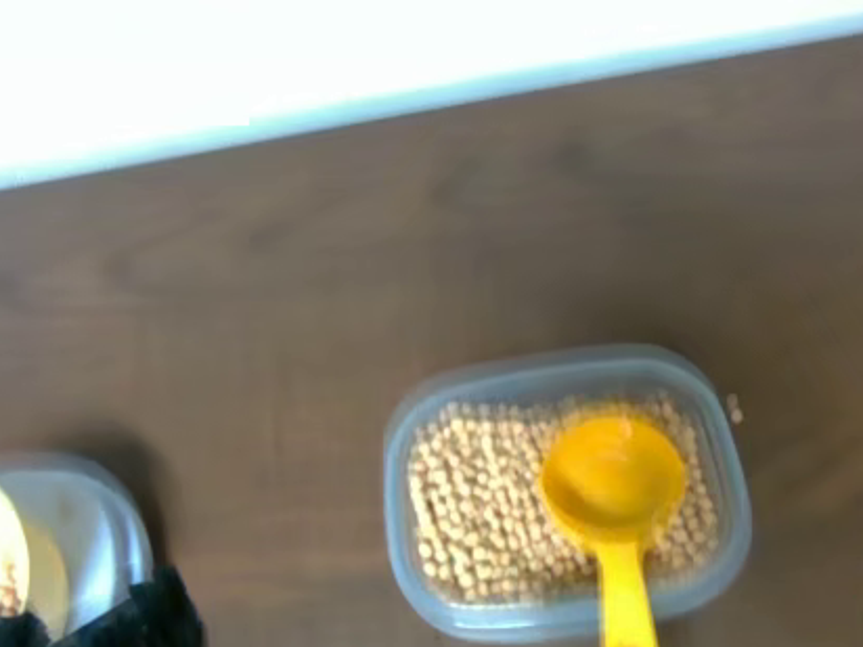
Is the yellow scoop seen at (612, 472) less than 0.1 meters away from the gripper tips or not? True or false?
False.

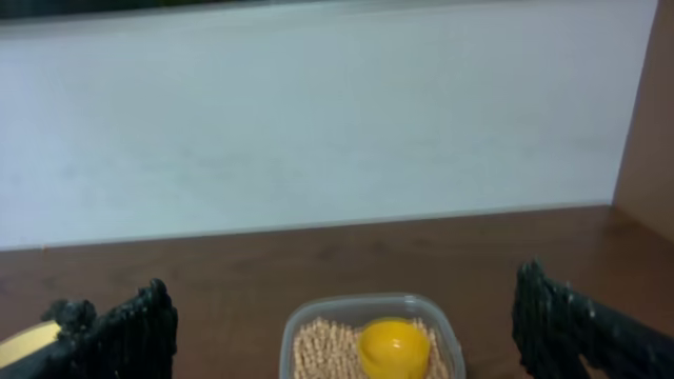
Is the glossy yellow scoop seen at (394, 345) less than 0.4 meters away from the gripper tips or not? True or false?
True.

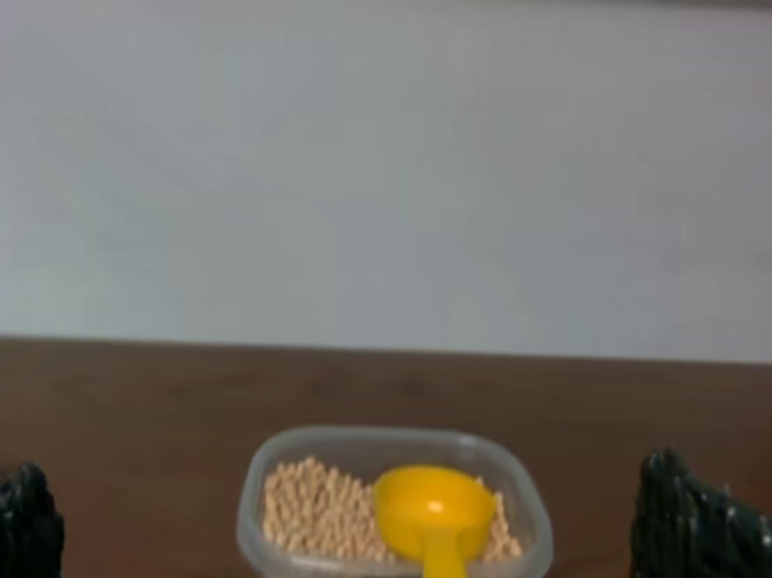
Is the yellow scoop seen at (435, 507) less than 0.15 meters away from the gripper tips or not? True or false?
False.

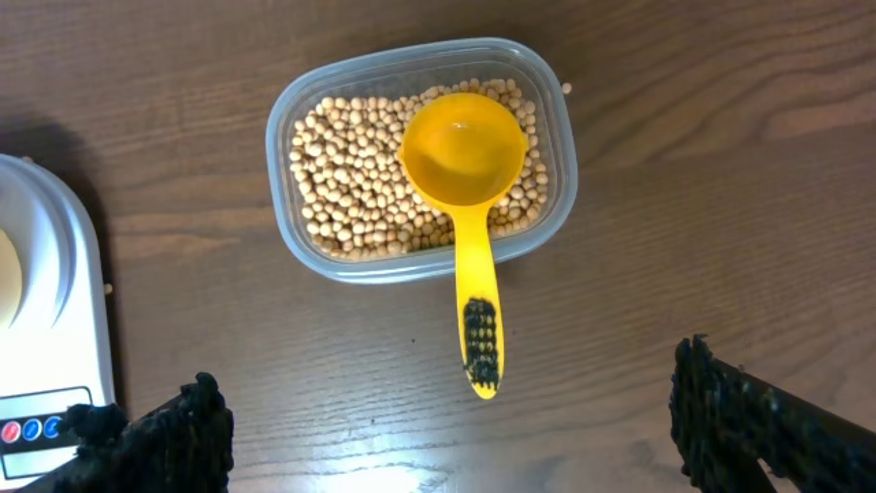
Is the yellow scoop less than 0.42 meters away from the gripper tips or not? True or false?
True.

